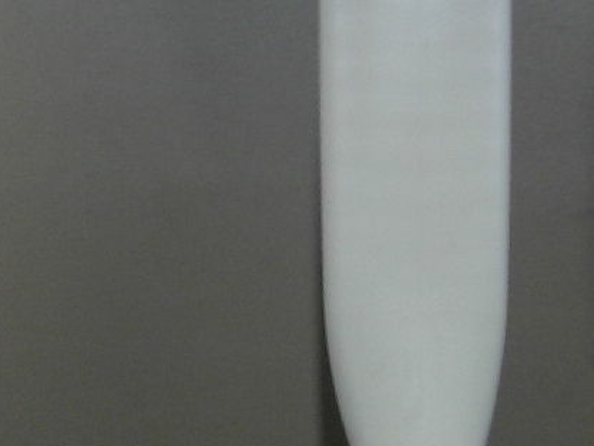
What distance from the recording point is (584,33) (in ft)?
0.769

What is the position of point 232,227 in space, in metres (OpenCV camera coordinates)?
(-0.025, 0.002, 0.267)

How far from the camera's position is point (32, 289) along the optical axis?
287 millimetres

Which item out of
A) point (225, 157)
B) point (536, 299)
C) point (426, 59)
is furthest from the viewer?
point (225, 157)

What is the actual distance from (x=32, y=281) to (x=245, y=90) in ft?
0.397

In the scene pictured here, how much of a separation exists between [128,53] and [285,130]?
0.231ft

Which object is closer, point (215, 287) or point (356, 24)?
point (356, 24)

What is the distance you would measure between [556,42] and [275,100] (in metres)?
0.108

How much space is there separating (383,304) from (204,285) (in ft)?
0.547

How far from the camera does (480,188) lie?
0.368ft

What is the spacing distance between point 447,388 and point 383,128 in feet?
0.153

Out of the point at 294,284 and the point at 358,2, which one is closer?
the point at 358,2

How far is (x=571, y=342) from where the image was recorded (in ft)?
0.799

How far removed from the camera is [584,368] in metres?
0.243

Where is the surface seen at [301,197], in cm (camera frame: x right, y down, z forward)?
(0.2, -1.0, 26.1)

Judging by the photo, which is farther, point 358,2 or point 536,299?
point 536,299

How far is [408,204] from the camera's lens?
11.1cm

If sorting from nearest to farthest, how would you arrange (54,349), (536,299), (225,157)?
(536,299) → (225,157) → (54,349)

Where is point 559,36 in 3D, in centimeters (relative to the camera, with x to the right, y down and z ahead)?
(9.7, -6.9, 23.6)

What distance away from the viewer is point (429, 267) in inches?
4.41

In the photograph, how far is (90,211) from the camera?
27.9 cm

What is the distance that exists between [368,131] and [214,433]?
0.198m

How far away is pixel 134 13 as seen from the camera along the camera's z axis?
26.8cm
